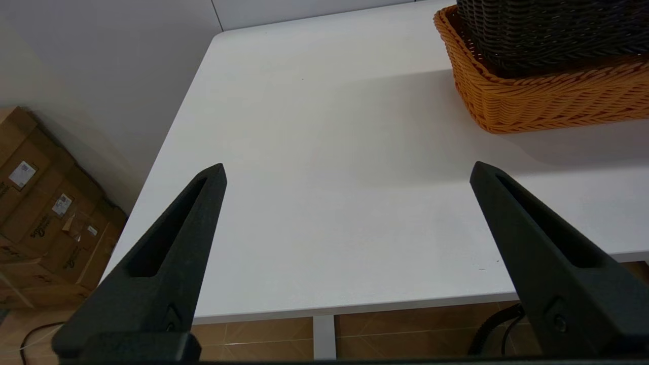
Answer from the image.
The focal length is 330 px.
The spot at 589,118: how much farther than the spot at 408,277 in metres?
Approx. 0.079m
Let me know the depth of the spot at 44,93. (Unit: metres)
Approx. 0.766m
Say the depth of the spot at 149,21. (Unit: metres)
Approx. 0.642m
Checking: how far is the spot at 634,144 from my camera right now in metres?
Approx. 0.347m
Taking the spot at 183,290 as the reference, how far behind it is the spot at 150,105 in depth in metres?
Approx. 0.709m
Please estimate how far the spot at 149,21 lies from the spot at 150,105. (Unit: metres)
Approx. 0.212m
